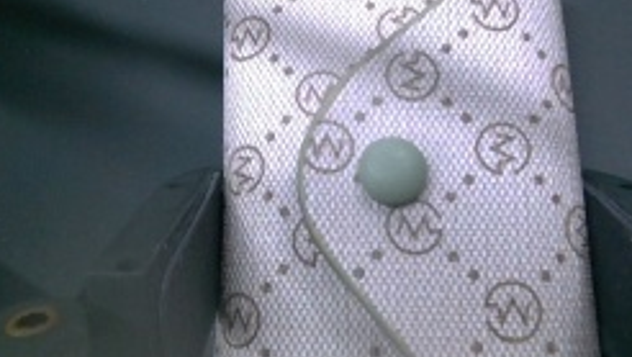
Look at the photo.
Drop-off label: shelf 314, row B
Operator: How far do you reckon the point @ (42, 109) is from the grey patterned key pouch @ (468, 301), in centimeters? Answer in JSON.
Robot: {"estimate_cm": 13.3}
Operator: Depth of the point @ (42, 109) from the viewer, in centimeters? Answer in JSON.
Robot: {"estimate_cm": 16.1}
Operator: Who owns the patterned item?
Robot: I can't tell who owns it from the photo.
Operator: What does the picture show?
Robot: A pale patterned fabric item with a curved edge and a round grey-green button lies between two dark gripper fingers on a dark surface.
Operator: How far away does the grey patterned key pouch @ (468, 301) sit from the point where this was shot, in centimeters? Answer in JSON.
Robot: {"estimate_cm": 8.0}
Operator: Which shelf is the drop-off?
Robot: Shelf 314
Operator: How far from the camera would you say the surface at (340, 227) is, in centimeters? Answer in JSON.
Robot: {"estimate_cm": 8.5}
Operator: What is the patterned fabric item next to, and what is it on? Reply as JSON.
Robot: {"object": "patterned fabric item", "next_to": "dark gripper fingers", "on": "dark surface"}
